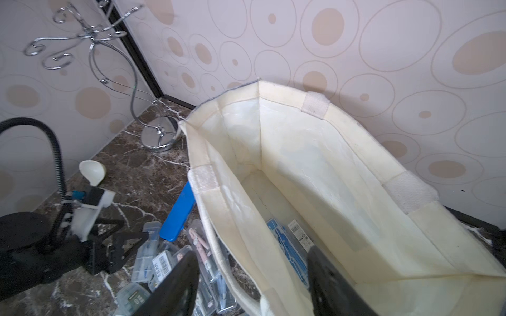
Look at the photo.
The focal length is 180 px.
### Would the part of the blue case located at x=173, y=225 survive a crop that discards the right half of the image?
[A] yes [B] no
A

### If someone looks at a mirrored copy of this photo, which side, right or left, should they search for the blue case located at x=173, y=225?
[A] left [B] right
B

